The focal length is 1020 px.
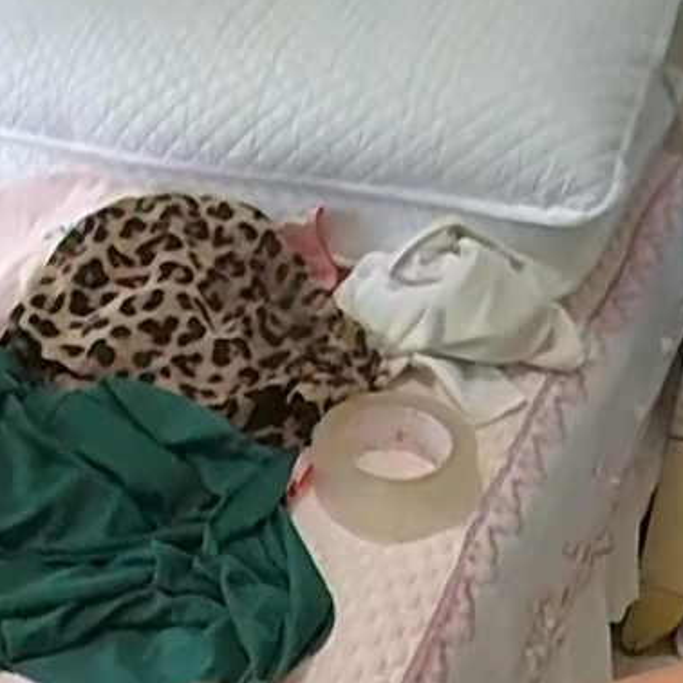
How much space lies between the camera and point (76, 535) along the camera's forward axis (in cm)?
60.8

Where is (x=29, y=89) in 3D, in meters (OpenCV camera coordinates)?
(-0.279, -0.225, 0.917)

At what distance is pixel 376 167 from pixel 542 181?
5.35 inches

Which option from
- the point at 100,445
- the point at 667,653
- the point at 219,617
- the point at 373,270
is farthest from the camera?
the point at 667,653

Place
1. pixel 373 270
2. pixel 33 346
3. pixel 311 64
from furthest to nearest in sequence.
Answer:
pixel 311 64 → pixel 373 270 → pixel 33 346

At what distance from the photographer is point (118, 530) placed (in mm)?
616

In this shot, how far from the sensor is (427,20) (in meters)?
0.921

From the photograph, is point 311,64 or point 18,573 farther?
point 311,64

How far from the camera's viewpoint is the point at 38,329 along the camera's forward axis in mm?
730

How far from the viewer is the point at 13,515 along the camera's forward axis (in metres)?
0.604

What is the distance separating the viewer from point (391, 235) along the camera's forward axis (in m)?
0.881

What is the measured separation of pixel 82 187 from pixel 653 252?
0.522m

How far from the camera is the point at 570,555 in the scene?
81.9 centimetres

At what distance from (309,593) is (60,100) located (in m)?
0.538

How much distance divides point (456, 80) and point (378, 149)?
9.0 centimetres

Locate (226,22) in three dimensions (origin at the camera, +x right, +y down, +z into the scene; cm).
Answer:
(-10.4, -28.6, 93.9)

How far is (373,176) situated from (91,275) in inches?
9.78

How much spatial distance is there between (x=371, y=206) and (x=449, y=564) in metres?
0.346

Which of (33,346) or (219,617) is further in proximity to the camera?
(33,346)

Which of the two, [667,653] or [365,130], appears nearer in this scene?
[365,130]

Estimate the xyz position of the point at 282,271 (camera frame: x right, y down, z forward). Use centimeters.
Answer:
(-5.0, -5.8, 86.0)

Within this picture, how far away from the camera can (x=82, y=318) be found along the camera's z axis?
73.8 cm

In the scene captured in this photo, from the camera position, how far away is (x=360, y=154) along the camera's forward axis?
85.4 centimetres
